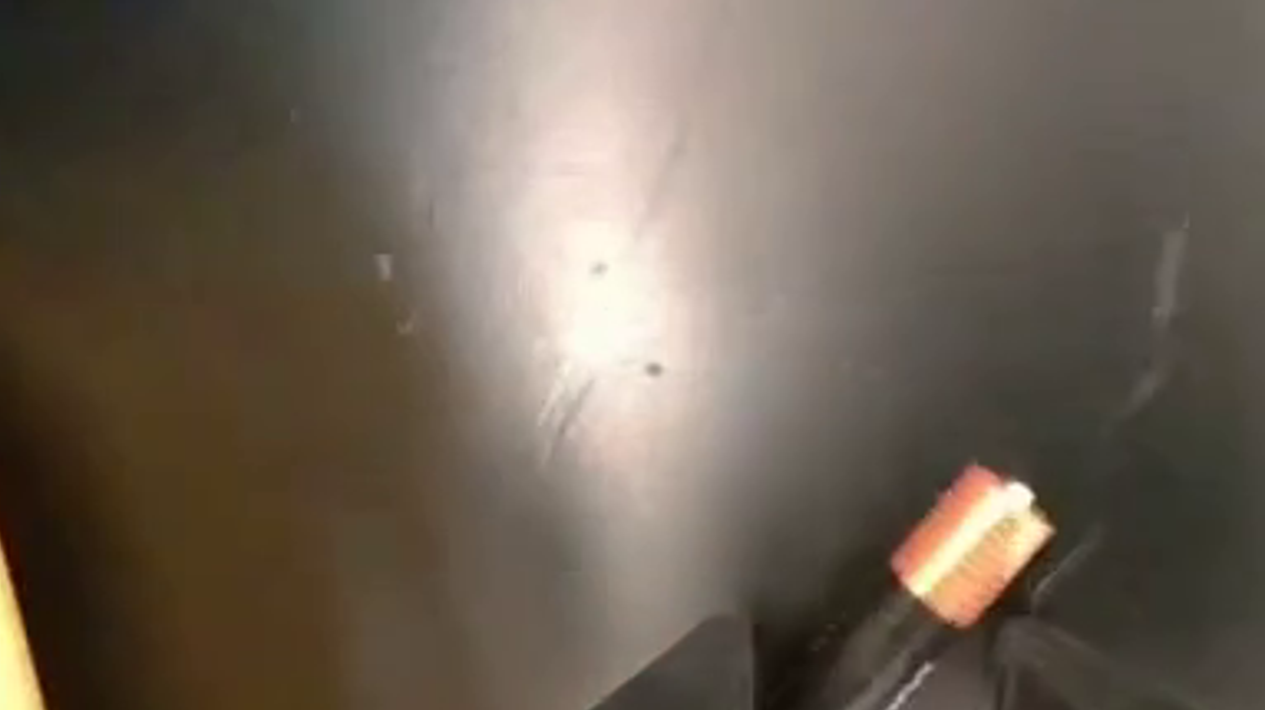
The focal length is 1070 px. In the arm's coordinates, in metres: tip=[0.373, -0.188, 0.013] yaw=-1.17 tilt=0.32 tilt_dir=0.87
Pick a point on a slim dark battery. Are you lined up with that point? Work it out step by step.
Slim dark battery: pixel (873, 695)
Spot straight below the gripper: (878, 665)
Error right in the image ≈ -0.001 m
Error up in the image ≈ -0.004 m
Image right, in the arm's axes = (cos(yaw), sin(yaw)) = (cos(-1.17), sin(-1.17)) = (0.390, -0.921)
Image up, in the arm's axes = (-sin(yaw), cos(yaw)) = (0.921, 0.390)
Move = error right × image right + error up × image up = -0.001 × (0.390, -0.921) + (-0.004) × (0.921, 0.390) = (-0.004, -0.001) m
Goal = tip + move = (0.373, -0.188) + (-0.004, -0.001) = (0.369, -0.189) m
Length of the move = √((-0.004)² + (-0.001)²) = 0.004 m
Lined up (within 0.02 m)? 0.004 < 0.02, so yes
